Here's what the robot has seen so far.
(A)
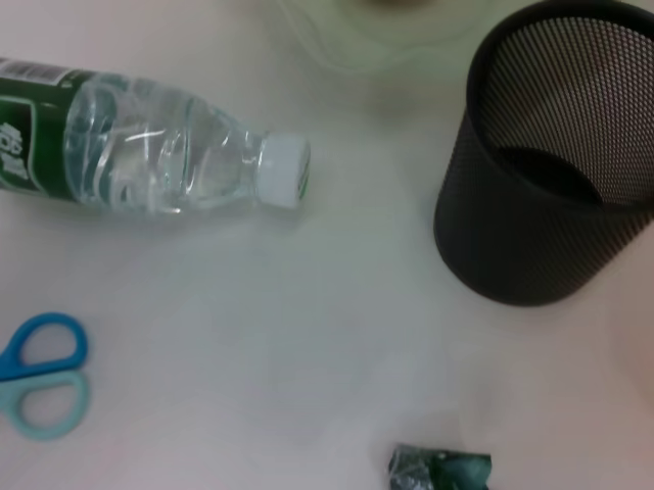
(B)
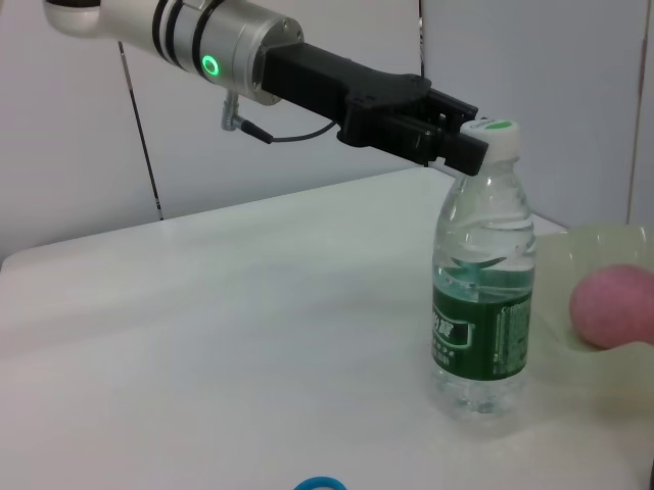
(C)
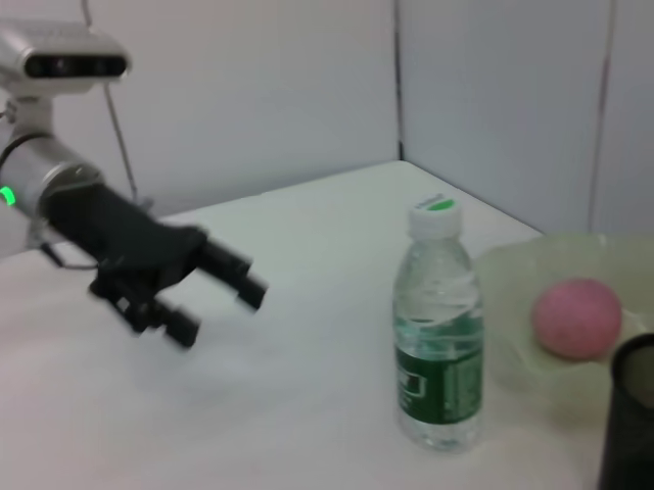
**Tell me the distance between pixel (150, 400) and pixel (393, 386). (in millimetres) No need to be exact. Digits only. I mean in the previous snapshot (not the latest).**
183

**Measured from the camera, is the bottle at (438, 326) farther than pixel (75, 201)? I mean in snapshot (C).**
No

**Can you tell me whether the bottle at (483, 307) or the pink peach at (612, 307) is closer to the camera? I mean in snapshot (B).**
bottle

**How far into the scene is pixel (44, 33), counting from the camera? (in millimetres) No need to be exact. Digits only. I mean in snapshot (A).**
346

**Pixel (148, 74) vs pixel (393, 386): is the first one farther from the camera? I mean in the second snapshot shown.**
Yes

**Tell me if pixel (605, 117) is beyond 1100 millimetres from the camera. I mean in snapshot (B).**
No

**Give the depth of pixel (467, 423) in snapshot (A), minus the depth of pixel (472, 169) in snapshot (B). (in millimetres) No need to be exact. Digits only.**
-89

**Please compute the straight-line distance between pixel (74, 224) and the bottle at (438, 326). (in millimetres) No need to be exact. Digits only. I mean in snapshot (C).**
264

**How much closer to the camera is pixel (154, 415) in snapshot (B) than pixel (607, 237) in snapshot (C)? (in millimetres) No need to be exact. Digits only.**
112

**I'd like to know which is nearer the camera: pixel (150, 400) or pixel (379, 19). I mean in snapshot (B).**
pixel (150, 400)

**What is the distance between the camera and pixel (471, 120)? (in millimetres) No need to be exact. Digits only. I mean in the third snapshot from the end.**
205

